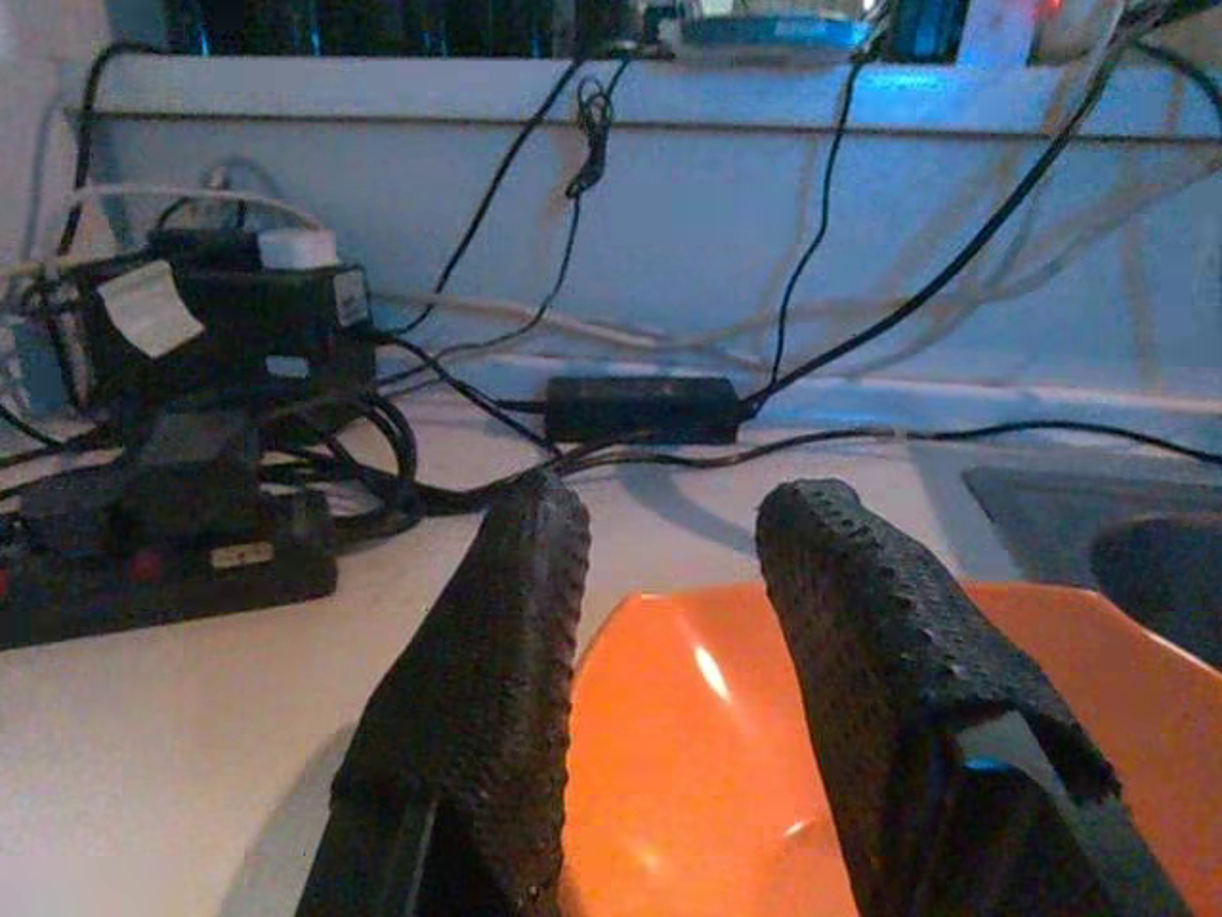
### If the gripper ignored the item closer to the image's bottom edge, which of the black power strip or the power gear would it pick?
the power gear

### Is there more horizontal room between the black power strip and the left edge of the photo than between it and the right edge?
no

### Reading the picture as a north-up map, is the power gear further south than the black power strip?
no

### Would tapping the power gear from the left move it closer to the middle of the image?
yes

